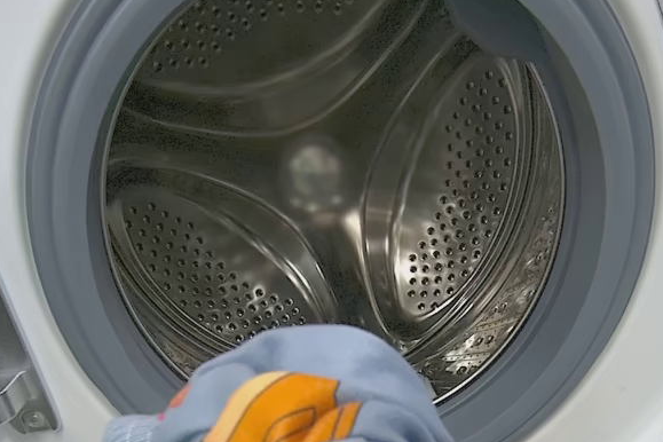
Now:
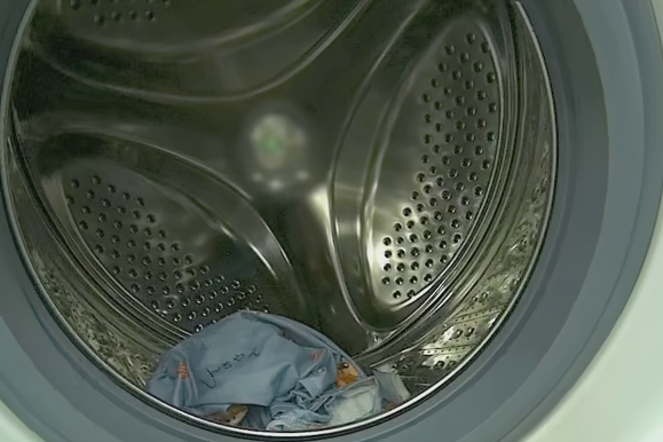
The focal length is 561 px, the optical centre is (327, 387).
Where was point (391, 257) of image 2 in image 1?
[416, 271]
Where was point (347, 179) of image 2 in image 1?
[377, 202]
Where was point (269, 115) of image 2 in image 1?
[307, 146]
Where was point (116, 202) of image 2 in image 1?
[168, 225]
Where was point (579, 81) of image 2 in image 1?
[581, 130]
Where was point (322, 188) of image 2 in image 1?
[354, 211]
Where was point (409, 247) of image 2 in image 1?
[432, 263]
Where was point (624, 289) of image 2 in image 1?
[623, 298]
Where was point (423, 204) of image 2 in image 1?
[445, 223]
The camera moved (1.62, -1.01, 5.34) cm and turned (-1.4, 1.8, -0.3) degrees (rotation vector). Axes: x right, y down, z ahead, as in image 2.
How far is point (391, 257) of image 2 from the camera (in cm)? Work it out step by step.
In image 1: (416, 271)
Lens distortion: small
Corrected for the turn = (416, 271) rotated by (1.4, -1.8, 0.3) degrees = (399, 258)
Shift in x = 399 - 391 = 8 px, too small to triangulate
Depth: about 60.3 cm
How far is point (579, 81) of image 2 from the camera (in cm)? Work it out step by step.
In image 1: (581, 130)
Lens distortion: too large to triangulate
Depth: about 22.5 cm
